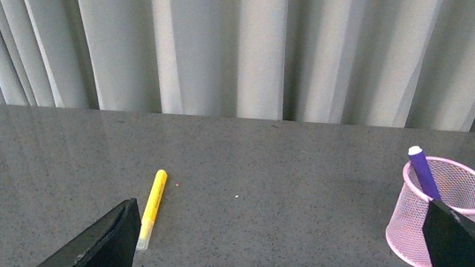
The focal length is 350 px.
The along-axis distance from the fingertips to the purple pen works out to 23.7 centimetres.
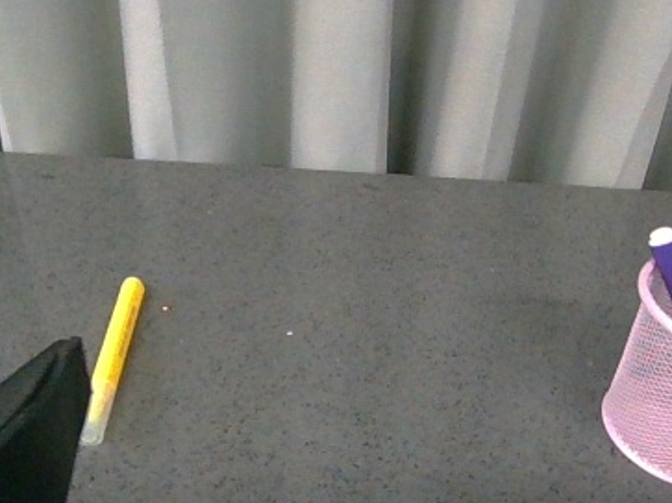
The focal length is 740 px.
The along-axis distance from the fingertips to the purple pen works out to 23.9 centimetres.
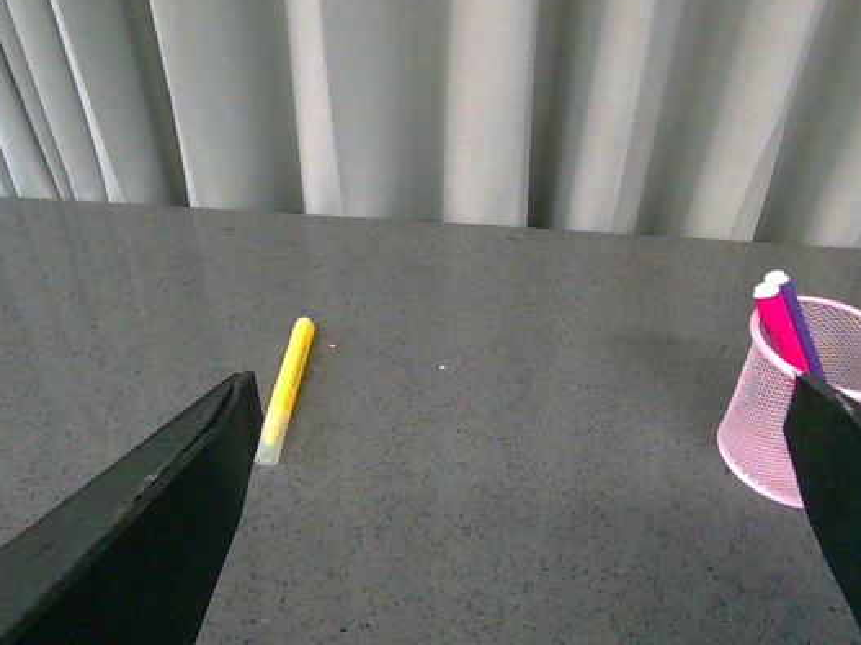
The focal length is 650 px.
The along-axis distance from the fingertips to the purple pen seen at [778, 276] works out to 24.3 centimetres.
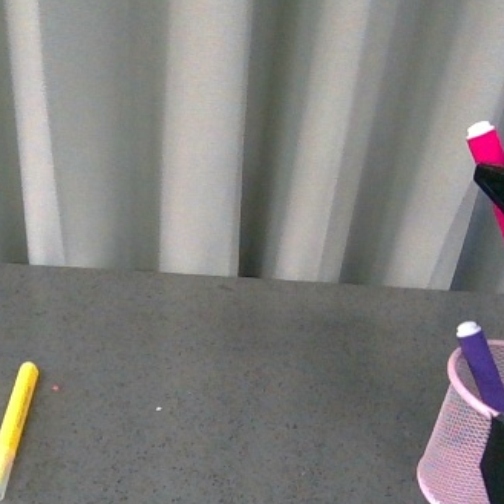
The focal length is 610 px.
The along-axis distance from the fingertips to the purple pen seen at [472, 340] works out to 23.6 centimetres.
